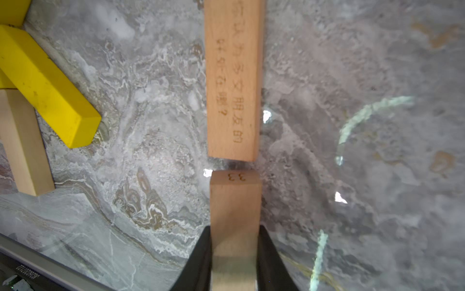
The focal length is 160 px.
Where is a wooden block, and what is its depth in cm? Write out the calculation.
Pixel: (235, 186)
Endpoints: (211, 230), (258, 230)
Size in the image = 258 - 211 = 47 px
Actual size ≈ 2.4 cm
Depth = focal length × actual size / size in the image = 160 × 2.4 / 47 = 8.2 cm
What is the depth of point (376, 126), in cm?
7.2
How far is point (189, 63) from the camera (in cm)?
9.3
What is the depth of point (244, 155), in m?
0.078
